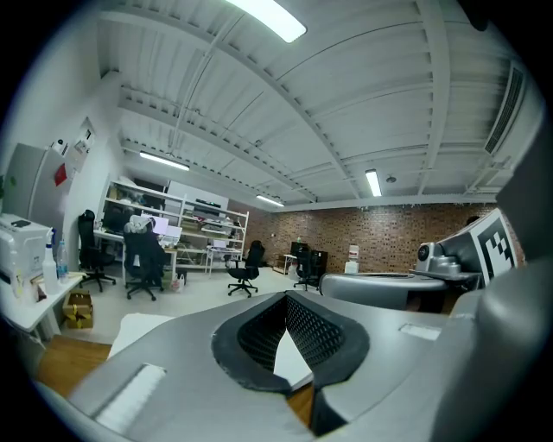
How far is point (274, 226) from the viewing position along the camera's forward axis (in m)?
5.548

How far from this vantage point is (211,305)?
5.630ft

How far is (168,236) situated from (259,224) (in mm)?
4326

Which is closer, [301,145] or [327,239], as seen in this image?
[301,145]

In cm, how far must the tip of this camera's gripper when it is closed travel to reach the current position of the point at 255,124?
225.9

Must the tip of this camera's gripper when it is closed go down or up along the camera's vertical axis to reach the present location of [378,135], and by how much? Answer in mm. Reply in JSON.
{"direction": "up", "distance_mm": 1349}

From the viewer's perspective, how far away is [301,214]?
4.727 metres

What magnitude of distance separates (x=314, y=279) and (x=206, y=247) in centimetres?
311.3

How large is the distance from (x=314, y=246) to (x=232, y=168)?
3386 millimetres

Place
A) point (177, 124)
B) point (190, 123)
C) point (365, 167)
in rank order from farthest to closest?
point (365, 167)
point (190, 123)
point (177, 124)

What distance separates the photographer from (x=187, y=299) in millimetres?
1643

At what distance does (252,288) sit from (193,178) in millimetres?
3447

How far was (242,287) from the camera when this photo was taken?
2.390 meters

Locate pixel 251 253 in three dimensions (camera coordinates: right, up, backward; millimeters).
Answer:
(-604, -641, -2689)

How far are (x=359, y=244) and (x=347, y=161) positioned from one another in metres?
2.239

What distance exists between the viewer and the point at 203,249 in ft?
10.350

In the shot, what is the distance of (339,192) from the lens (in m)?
3.669

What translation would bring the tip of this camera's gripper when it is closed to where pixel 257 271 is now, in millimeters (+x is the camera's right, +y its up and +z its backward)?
(-451, -904, -2357)

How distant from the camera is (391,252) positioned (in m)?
2.592

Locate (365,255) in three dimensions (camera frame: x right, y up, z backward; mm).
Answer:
(2281, -848, -3049)

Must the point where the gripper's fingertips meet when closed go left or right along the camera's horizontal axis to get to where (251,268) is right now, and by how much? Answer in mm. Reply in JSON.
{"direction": "left", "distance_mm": 532}

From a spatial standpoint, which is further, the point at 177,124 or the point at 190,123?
the point at 190,123

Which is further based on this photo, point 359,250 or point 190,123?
point 359,250

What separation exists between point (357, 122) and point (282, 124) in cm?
104.9

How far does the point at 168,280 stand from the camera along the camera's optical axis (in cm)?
194.2

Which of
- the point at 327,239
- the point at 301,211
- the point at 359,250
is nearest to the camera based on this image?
the point at 359,250

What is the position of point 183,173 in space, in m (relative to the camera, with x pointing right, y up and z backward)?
(-2.727, 1.438, -3.073)
